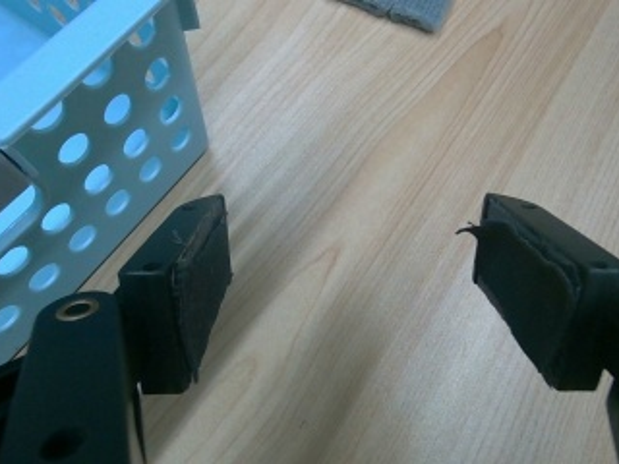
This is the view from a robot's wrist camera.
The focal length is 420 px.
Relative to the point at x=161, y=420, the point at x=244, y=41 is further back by 6.1 cm.
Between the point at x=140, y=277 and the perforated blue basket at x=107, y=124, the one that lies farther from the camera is the perforated blue basket at x=107, y=124.
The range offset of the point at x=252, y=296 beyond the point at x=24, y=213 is 4.3 cm.
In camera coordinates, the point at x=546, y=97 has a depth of 18.7 cm.
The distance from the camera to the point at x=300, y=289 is 15.0 cm.
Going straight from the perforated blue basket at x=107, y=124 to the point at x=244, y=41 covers 10.3 cm.
